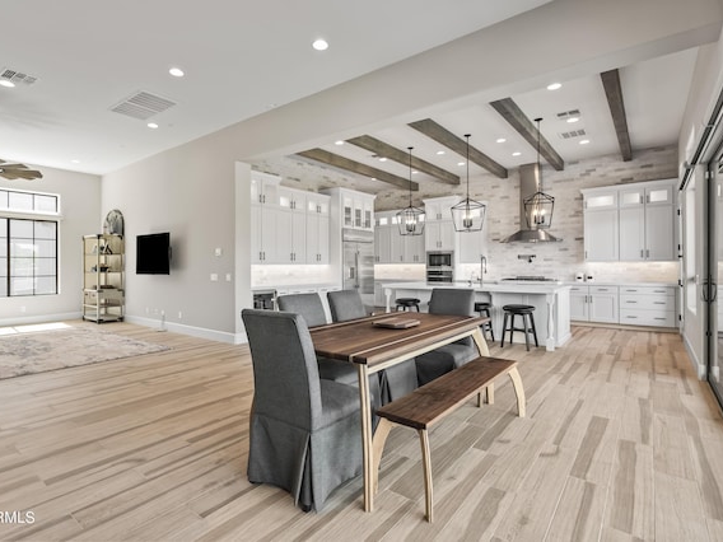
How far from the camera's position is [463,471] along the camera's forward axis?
7.88ft

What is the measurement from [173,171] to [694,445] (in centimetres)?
782

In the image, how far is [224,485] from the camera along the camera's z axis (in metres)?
2.24

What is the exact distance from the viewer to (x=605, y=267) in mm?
8113

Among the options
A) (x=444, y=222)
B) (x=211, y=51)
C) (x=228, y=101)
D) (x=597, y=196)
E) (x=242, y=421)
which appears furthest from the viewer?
(x=444, y=222)

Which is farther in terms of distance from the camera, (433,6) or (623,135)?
(623,135)

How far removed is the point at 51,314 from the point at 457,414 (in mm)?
9250

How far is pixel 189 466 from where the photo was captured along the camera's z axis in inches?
96.7

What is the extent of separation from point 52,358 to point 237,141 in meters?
3.91

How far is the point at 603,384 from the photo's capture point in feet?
13.5

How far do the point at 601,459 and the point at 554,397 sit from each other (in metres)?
1.19

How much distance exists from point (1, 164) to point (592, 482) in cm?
791

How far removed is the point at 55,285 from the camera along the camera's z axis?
28.8ft

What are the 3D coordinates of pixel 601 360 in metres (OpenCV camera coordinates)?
(3.00, 1.13, 5.12)

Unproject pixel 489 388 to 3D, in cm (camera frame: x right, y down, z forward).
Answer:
(112, 104, 357)

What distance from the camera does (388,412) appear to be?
211cm

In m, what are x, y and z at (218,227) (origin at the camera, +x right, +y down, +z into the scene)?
(-2.30, -0.70, 6.40)

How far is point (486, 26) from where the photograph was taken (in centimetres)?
362

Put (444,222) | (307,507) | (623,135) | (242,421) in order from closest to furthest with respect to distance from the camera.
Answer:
1. (307,507)
2. (242,421)
3. (623,135)
4. (444,222)

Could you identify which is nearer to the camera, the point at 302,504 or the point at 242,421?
the point at 302,504

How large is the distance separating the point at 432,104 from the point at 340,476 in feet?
11.3

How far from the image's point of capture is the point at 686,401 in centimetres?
362

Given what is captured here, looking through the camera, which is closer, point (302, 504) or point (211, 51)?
point (302, 504)
